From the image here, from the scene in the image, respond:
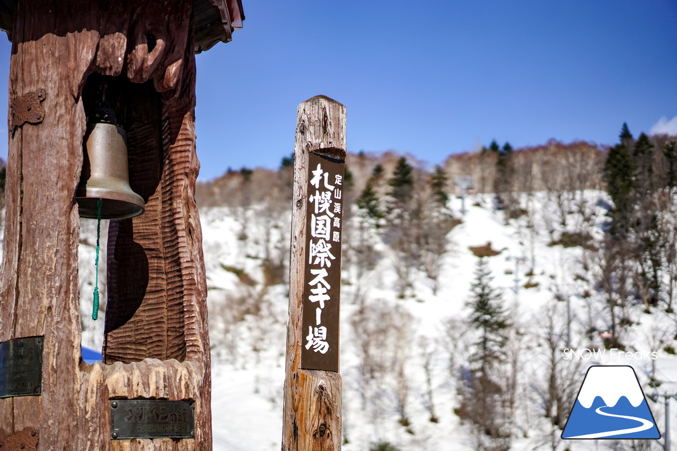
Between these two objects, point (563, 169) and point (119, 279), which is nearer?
point (119, 279)

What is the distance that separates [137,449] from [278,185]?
62.8 meters

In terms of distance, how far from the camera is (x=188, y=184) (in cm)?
346

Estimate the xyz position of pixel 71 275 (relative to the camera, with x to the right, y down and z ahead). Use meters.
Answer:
(-1.25, 0.24, 2.87)

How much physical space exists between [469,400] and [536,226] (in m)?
27.8

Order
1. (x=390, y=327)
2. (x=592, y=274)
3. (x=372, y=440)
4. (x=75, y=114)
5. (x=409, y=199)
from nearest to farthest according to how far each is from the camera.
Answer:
1. (x=75, y=114)
2. (x=372, y=440)
3. (x=390, y=327)
4. (x=592, y=274)
5. (x=409, y=199)

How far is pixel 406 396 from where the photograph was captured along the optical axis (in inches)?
1232

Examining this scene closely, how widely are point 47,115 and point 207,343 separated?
142cm

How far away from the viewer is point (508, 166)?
209 feet

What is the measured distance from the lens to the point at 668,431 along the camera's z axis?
18609 millimetres

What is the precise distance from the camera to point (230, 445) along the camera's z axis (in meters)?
22.1

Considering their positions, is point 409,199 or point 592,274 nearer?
point 592,274

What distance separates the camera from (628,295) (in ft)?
127

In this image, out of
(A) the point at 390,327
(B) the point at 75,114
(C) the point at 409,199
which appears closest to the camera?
(B) the point at 75,114

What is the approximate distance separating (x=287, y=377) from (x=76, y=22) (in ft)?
7.15

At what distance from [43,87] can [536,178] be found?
64.6 meters

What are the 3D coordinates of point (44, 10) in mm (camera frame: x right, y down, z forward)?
(-1503, -1096, 3127)

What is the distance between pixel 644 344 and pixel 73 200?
3612 centimetres

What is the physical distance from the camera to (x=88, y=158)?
10.9 feet

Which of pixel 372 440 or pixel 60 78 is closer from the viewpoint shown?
pixel 60 78

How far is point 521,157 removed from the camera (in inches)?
2717

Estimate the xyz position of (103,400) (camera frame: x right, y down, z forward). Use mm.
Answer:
(-1084, 807, 2824)

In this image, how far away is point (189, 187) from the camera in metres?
3.46
